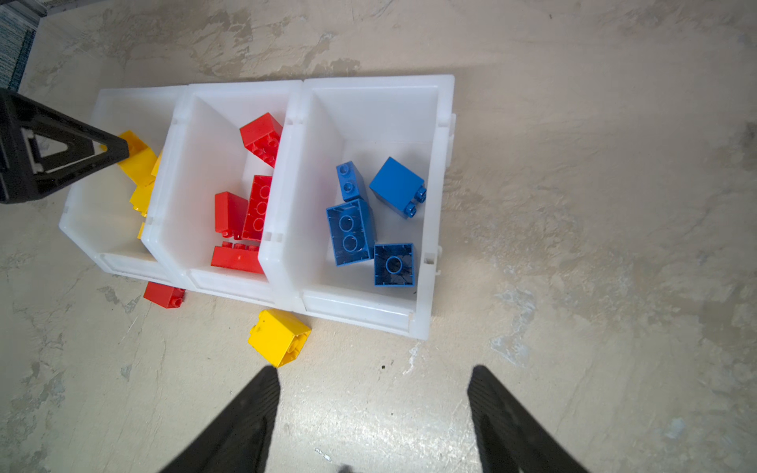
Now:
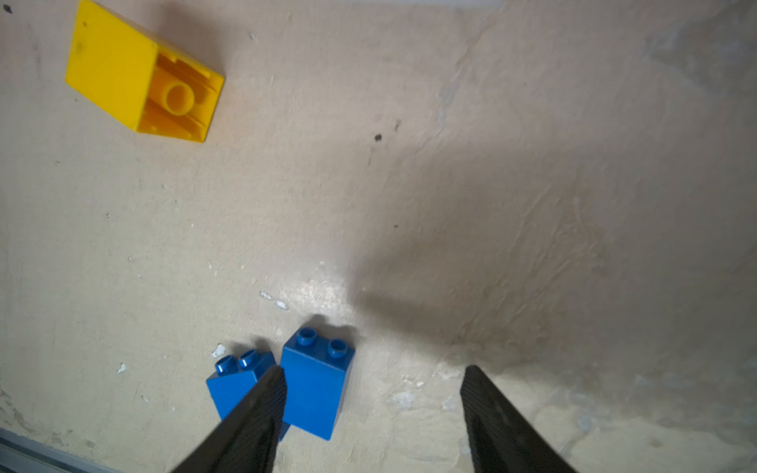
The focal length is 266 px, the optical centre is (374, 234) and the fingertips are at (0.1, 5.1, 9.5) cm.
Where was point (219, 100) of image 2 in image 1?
[307, 340]
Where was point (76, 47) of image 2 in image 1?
[257, 329]
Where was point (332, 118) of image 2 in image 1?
[362, 354]
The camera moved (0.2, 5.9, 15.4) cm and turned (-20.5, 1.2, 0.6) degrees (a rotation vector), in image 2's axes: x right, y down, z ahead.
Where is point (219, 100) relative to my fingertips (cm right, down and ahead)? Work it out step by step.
Same point in image 1: (307, 340)
Lens distortion: small, but non-square pixels can throw off triangulation
Depth by eye: about 12.8 cm
Right of the camera: about -7.4 cm
Down from the camera: about -6.0 cm
Offset = (right, down, depth) - fingertips = (-7.4, -6.0, 12.8) - (0.1, 5.1, 9.5) = (-7.5, -11.1, 3.3) cm
Between the fingers? no
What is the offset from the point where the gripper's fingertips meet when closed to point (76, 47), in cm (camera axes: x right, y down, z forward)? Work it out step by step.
Same point in image 1: (257, 329)
Lens distortion: small, but non-square pixels can throw off triangulation
Depth by eye: about 10.3 cm
Right of the camera: about -11.6 cm
Down from the camera: about -6.8 cm
Offset = (right, down, depth) - fingertips = (-11.6, -6.8, 10.3) - (0.1, 5.1, 9.5) = (-11.7, -11.9, 0.8) cm
Between the fingers? no
